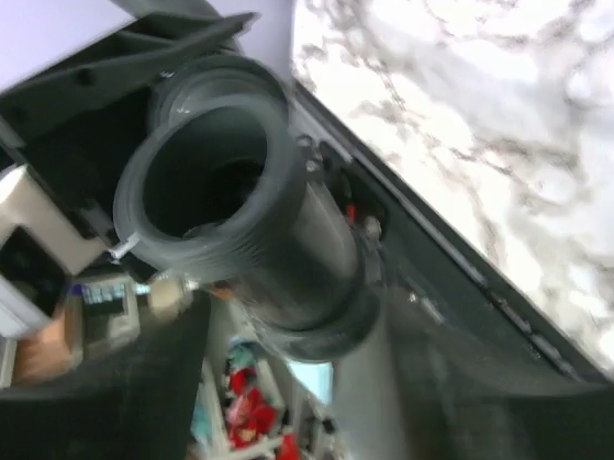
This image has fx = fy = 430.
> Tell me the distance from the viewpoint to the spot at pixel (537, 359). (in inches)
Roughly 13.5 inches
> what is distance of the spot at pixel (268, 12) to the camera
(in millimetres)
Roughly 687 millimetres
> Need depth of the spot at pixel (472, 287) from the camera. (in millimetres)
Roughly 403 millimetres
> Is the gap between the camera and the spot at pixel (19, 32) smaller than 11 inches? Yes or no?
No
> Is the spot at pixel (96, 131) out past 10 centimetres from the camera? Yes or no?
Yes
